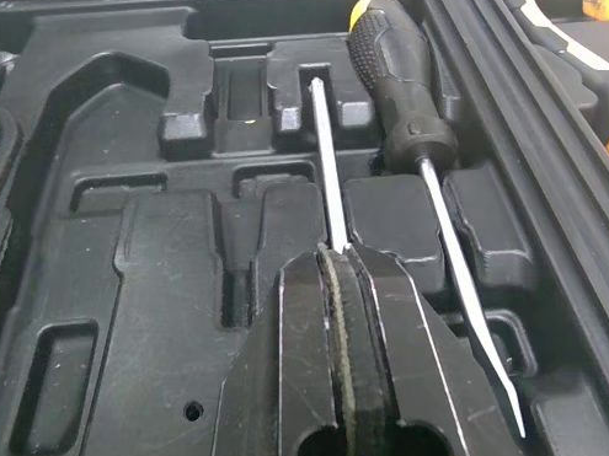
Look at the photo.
How much greater is the camera distance to pixel [14, 31] than to pixel [588, 113]? Measure in centimeters.
Answer: 4.6 cm
Find the depth of pixel [47, 347]. Measure in centimeters.
Answer: 11.6 cm
How far back from the lens is pixel [508, 160]? Measure in centimeters.
Answer: 12.3 cm
For the log: distance between pixel [28, 194] and pixel [508, 160]? Measure in centimeters.
Answer: 12.9 cm
